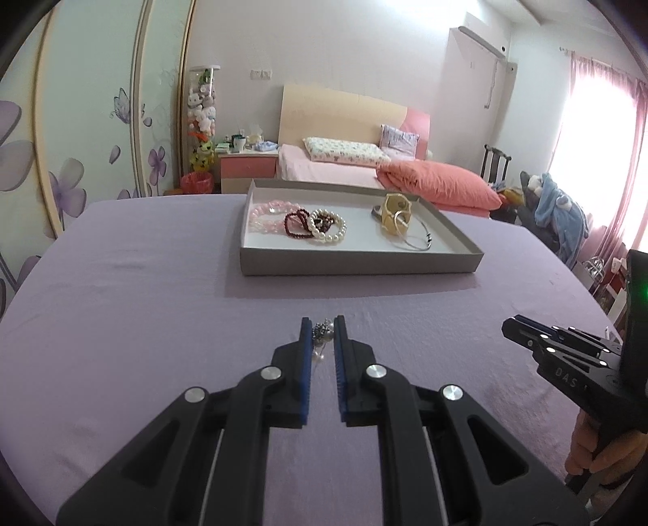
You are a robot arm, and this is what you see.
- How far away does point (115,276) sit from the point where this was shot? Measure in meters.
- Seen from the camera, point (115,276) lies at a depth of 0.21 meters.
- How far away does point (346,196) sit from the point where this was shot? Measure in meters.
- Seen from the camera, point (346,196) lies at a depth of 0.44 meters.
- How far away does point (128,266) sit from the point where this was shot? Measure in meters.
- Seen from the camera, point (128,266) lies at a depth of 0.23 meters.
